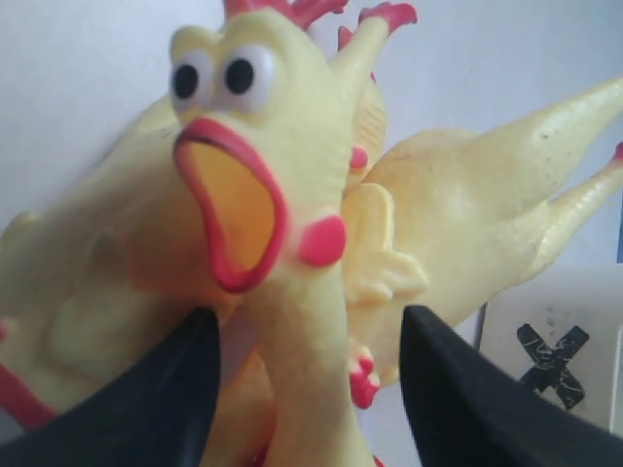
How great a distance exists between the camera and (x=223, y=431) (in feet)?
0.531

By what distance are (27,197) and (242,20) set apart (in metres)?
0.123

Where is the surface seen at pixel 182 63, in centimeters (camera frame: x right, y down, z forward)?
(-2.5, -2.9, 9.5)

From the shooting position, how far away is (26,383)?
11.0 centimetres

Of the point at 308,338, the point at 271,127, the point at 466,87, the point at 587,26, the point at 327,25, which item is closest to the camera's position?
the point at 271,127

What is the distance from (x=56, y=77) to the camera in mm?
185

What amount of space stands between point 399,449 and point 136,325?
0.239 m

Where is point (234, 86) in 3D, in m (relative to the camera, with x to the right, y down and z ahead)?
(-0.014, -0.024, 0.091)

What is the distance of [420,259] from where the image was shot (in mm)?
172

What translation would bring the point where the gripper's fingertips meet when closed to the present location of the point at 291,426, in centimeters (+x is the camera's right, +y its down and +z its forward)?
(-0.5, 2.8, 1.5)

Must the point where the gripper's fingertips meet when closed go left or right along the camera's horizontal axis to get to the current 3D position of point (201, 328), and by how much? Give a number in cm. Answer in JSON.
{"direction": "left", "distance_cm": 2.3}

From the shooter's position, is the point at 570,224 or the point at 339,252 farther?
the point at 570,224

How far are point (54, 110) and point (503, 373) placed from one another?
17.8cm

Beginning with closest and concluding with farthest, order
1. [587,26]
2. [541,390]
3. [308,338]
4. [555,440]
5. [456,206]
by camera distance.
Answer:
[555,440], [308,338], [456,206], [541,390], [587,26]

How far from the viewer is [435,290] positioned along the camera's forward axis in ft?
0.578

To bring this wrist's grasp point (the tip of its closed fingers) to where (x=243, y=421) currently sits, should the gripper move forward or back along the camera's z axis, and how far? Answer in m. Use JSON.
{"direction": "forward", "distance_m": 0.042}

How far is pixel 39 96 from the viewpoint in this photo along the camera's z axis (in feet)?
0.593

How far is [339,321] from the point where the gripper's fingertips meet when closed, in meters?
0.010

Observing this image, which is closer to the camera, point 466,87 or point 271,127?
point 271,127

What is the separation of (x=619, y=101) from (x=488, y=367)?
161 mm

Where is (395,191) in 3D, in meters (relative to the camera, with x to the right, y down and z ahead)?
(0.032, -0.008, 0.183)

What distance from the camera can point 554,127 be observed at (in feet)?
0.590

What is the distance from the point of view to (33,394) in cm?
11.0

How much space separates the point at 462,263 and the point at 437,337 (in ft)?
0.287

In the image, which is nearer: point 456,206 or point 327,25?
point 456,206

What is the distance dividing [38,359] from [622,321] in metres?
0.307

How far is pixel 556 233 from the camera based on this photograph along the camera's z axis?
0.221 m
